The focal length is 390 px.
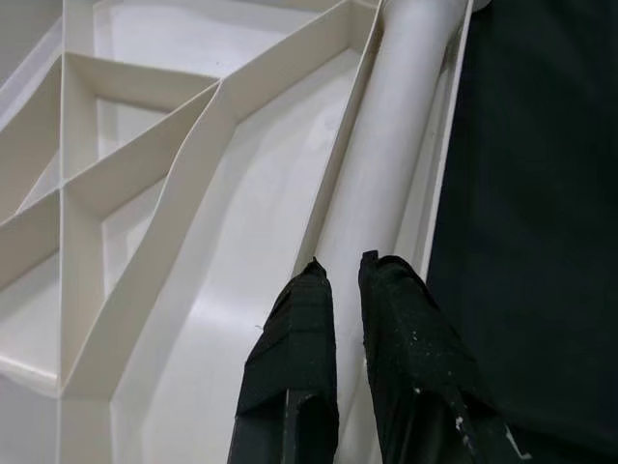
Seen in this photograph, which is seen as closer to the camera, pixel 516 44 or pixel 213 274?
pixel 213 274

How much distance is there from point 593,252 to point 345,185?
0.129 meters

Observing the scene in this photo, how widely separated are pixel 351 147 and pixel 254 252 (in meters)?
0.069

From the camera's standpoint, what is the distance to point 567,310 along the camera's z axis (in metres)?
0.179

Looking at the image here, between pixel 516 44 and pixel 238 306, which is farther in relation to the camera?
pixel 516 44

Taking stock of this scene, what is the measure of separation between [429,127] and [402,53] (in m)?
0.038

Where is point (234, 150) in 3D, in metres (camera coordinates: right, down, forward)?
(-0.043, -0.044, 0.219)

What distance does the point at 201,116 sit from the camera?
7.62 inches

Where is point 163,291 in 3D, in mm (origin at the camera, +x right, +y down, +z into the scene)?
(-73, 31, 192)

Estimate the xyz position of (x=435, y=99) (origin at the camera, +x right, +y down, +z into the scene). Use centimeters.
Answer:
(6.5, -6.8, 20.4)

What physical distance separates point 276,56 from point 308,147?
0.171 feet

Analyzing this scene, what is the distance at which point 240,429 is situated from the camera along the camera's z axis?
5.8 cm

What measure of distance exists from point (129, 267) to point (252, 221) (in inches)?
2.42

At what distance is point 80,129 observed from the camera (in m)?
0.215

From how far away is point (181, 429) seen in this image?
162mm

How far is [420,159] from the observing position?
192 millimetres

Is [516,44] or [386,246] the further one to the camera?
[516,44]

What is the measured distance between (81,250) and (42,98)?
96 mm

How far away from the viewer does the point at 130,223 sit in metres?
0.206

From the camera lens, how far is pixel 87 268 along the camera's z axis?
0.603 feet

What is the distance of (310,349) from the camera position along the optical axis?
2.56 inches
